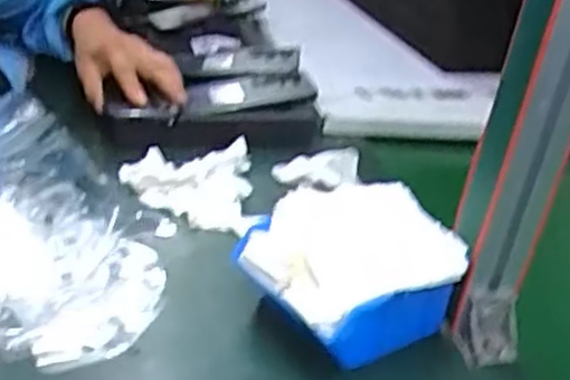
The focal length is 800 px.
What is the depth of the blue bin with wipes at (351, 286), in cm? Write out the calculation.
Edges: (288, 194), (433, 333)
Actual size ≈ 15.1 cm
Size in pixels = √((433 − 288)² + (333 − 194)²) = 201 px
Depth = focal length × actual size ÷ size in pixels = 800 × 15.1 ÷ 201 = 60.1 cm
